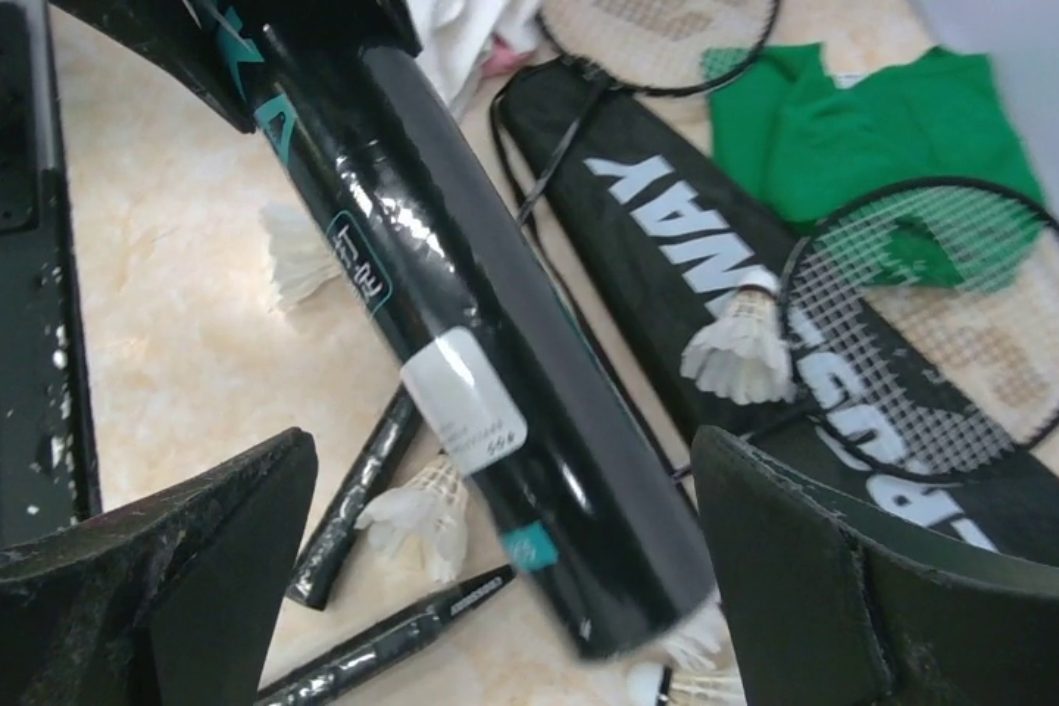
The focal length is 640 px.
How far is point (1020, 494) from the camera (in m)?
0.409
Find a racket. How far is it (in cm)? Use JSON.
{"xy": [942, 302], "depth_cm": 43.2}
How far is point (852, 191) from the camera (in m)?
0.442
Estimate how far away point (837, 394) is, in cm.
41.7
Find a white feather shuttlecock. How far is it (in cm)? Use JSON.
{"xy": [416, 511], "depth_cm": 34.6}
